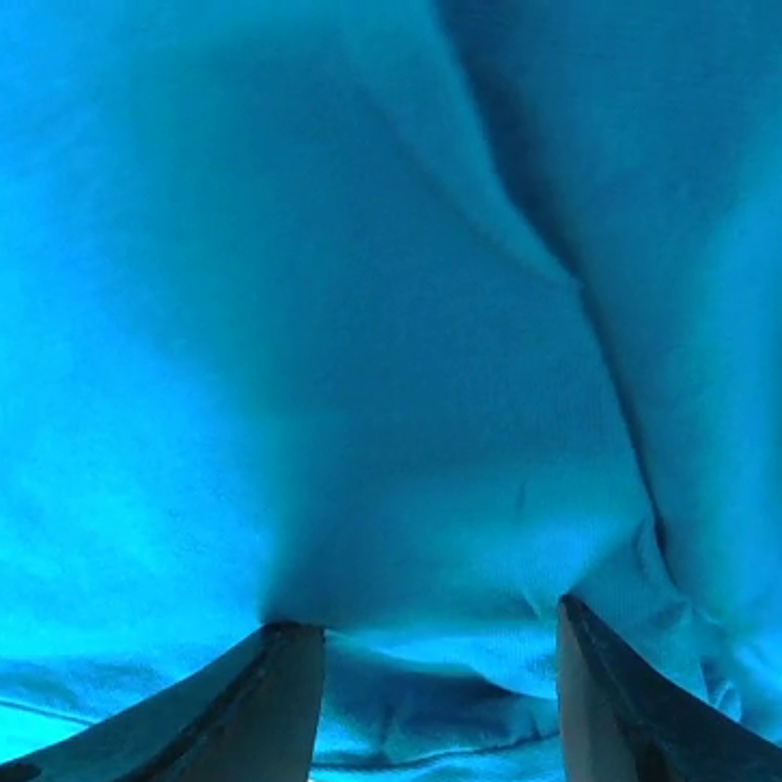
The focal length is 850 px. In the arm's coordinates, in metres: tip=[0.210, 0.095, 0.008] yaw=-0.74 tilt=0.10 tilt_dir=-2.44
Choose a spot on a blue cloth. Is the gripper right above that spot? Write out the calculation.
Blue cloth: pixel (395, 324)
Going straight down, the gripper lands at: (437, 617)
Offset right in the picture ≈ -0.002 m
Offset up in the picture ≈ 0.067 m
Picture right, in the arm's axes = (cos(yaw), sin(yaw)) = (cos(-0.74), sin(-0.74)) = (0.738, -0.674)
Picture up, in the arm's axes = (-sin(yaw), cos(yaw)) = (0.674, 0.738)
Move = offset right * picture right + offset up * picture up = -0.002 * (0.738, -0.674) + 0.067 * (0.674, 0.738) = (0.044, 0.051) m
New position = tip + move = (0.210, 0.095) + (0.044, 0.051) = (0.254, 0.146) m
Distance to move = sqrt(0.044^2 + 0.051^2) = 0.067 m
Lined up (within 0.02 m)? 0.067 >= 0.02, so no
